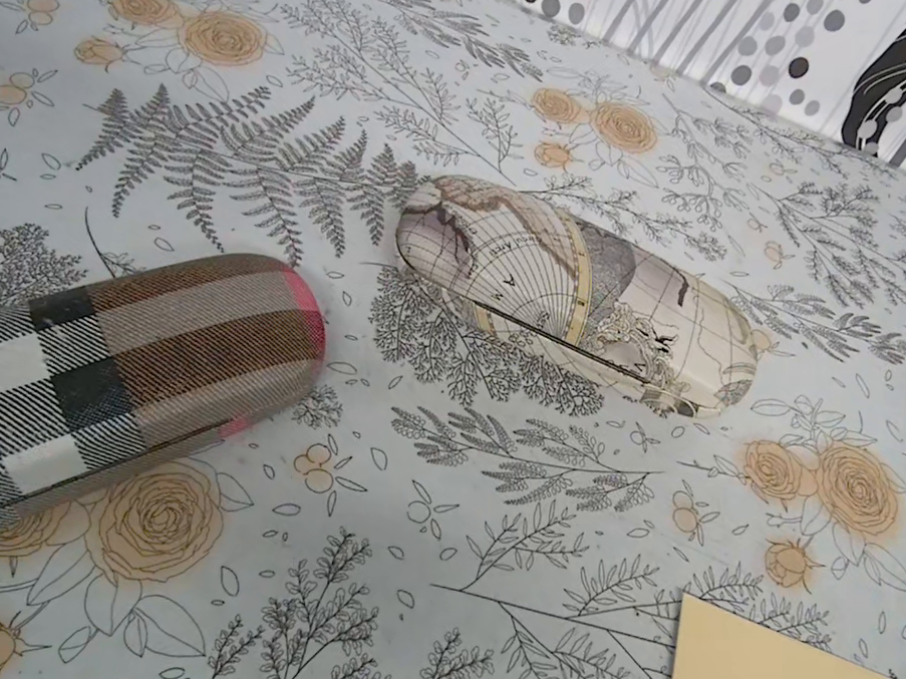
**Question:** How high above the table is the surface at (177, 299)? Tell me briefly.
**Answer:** The surface at (177, 299) is 0.036m above the table.

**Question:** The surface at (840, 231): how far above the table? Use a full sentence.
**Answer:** Relative to the table, the height of the surface at (840, 231) is 0.000m.

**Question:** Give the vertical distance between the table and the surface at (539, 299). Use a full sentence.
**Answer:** Relative to the table, the height of the surface at (539, 299) is 0.035m.

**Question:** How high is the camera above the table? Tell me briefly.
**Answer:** The camera is 0.232m above the table.

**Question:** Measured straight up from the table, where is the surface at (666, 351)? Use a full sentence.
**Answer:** Measured up from the table, the surface at (666, 351) is at 0.035m.

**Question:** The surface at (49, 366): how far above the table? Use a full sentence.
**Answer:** Measured up from the table, the surface at (49, 366) is at 0.038m.

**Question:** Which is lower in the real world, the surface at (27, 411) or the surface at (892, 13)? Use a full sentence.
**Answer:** Of the surface at (27, 411) and the surface at (892, 13), the surface at (27, 411) is lower.

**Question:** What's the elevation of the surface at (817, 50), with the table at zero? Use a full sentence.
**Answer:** Measured up from the table, the surface at (817, 50) is at 0.026m.

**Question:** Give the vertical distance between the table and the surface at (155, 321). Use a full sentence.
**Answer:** Relative to the table, the height of the surface at (155, 321) is 0.037m.

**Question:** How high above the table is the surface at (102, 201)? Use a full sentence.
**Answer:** Measured up from the table, the surface at (102, 201) is at 0.000m.

